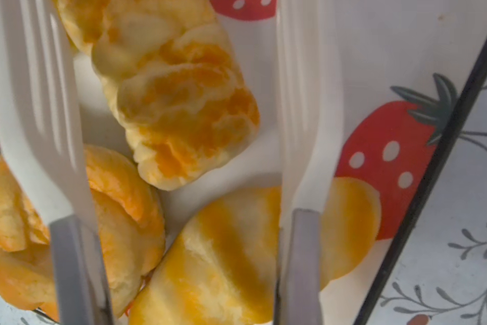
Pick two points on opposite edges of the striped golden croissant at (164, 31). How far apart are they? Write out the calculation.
Physical size ≈ 5.3 cm
Edge pixels: (93, 65), (212, 9)
Apparent size = √((212 - 93)² + (65 - 9)²) = 132 px
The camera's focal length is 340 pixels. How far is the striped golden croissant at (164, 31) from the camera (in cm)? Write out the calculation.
Distance = focal length · physical size / apparent size = 340 · 5.3 / 132 = 13.7 cm
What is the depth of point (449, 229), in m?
0.170
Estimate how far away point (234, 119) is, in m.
0.141
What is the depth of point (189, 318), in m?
0.153
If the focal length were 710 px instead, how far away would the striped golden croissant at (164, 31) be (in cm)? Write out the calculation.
Distance = focal length · physical size / apparent size = 710 · 5.3 / 132 = 28.5 cm
